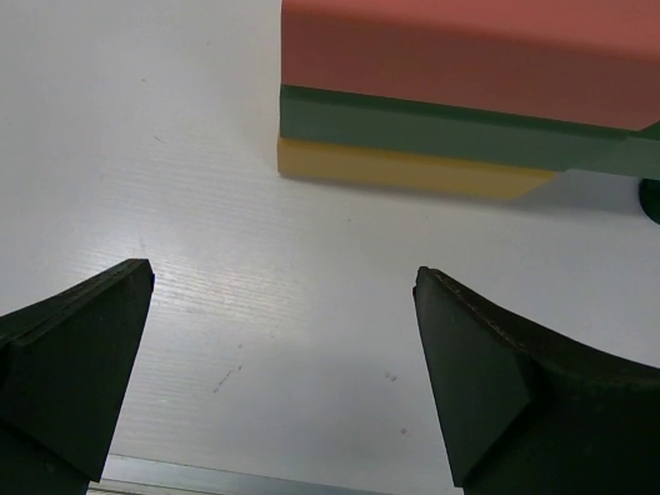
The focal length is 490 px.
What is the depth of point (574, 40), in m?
0.200
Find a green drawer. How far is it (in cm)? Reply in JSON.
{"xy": [315, 115], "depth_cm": 28.2}
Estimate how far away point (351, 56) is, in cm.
22.3
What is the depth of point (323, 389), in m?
0.372
